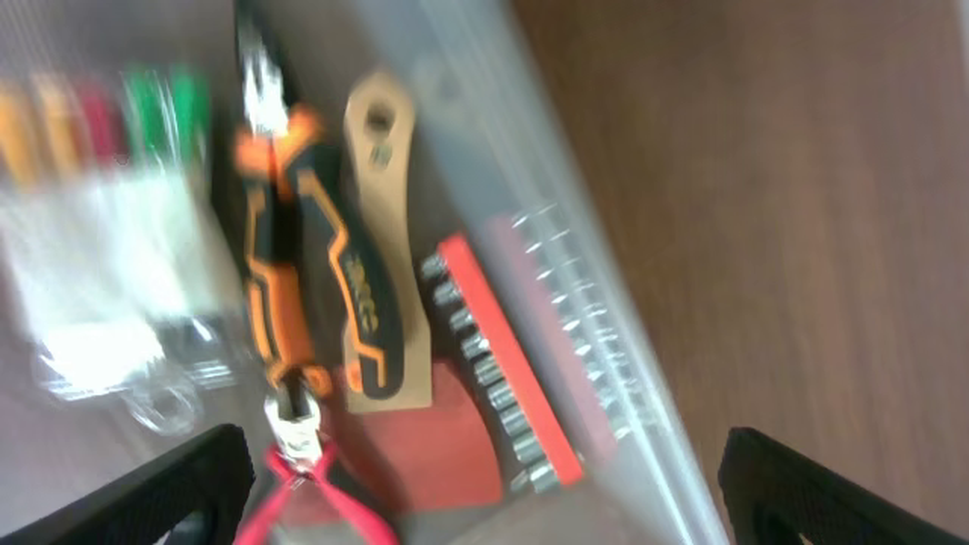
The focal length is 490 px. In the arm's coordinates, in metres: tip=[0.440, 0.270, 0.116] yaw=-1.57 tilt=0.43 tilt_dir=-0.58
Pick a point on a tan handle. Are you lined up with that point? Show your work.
Tan handle: at (379, 121)
Going straight down, the gripper lands at: (415, 339)
Error right in the picture ≈ -0.013 m
Error up in the picture ≈ 0.085 m
Picture right, in the arm's axes = (cos(yaw), sin(yaw)) = (cos(-1.57), sin(-1.57)) = (0.001, -1.000)
Picture up, in the arm's axes = (-sin(yaw), cos(yaw)) = (1.000, 0.001)
Move = error right × picture right + error up × picture up = -0.013 × (0.001, -1.000) + 0.085 × (1.000, 0.001) = (0.085, 0.013) m
New position = tip + move = (0.440, 0.270) + (0.085, 0.013) = (0.525, 0.283) m
Length of the move = √(0.085² + 0.013²) = 0.086 m
Lined up (within 0.02 m)? 0.086 ≥ 0.02, so no
